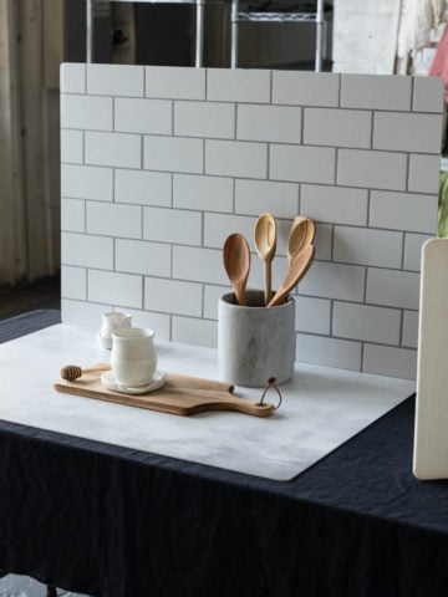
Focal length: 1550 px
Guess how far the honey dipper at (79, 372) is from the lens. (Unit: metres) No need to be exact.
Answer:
Looks like 2.79 m.
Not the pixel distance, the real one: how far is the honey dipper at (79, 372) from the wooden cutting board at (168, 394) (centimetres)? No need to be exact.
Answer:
approx 18 cm
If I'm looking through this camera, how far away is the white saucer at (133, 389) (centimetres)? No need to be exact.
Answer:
Close to 272 cm.
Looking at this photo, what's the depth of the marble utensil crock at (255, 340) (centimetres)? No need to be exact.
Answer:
278 cm.
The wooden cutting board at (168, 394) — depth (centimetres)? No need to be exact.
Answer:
I'd say 272 cm.
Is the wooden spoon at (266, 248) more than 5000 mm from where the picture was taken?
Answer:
No
